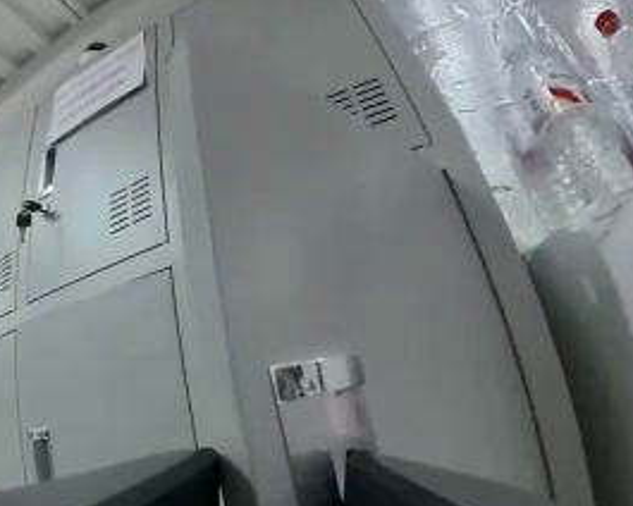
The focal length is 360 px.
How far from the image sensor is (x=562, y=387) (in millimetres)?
240

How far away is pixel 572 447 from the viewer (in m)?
0.223

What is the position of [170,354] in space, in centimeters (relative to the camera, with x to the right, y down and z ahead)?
(-14.7, 10.2, 33.7)

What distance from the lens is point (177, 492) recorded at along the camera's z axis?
7.5cm

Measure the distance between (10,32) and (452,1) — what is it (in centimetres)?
186.8

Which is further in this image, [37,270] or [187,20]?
[187,20]

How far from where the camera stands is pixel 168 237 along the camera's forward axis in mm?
382

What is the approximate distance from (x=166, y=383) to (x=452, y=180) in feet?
1.105

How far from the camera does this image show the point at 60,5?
47.63 inches

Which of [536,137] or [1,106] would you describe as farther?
[1,106]

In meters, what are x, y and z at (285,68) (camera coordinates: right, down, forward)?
(-0.035, -0.224, 0.411)

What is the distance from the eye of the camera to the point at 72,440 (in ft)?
1.101

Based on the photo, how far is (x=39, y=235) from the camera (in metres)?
0.452

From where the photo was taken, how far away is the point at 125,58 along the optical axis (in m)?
0.516

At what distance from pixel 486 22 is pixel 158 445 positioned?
2.172 feet

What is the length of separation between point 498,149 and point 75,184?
54.3 cm

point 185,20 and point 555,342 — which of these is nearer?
point 555,342
